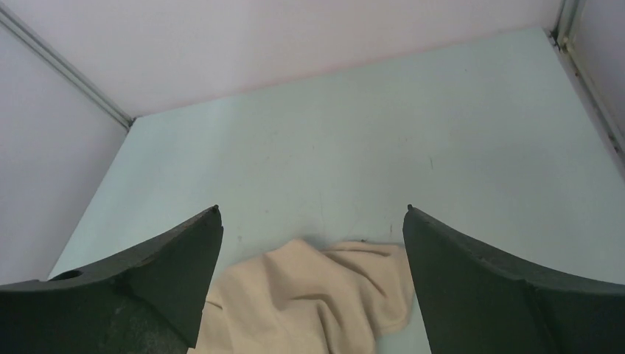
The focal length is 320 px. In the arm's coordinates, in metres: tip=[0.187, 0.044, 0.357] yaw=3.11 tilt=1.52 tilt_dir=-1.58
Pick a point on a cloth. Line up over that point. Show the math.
Cloth: at (302, 300)
Spot straight below the gripper: (406, 336)
Error right in the picture ≈ -0.147 m
Error up in the picture ≈ 0.058 m
Picture right, in the arm's axes = (cos(yaw), sin(yaw)) = (cos(3.11), sin(3.11)) = (-1.000, 0.032)
Picture up, in the arm's axes = (-sin(yaw), cos(yaw)) = (-0.032, -1.000)
Move = error right × picture right + error up × picture up = -0.147 × (-1.000, 0.032) + 0.058 × (-0.032, -1.000) = (0.145, -0.063) m
Target = tip + move = (0.187, 0.044) + (0.145, -0.063) = (0.332, -0.019) m
Length of the move = √(0.145² + (-0.063)²) = 0.158 m
Already lined up (within 0.02 m)? 0.158 ≥ 0.02, so no
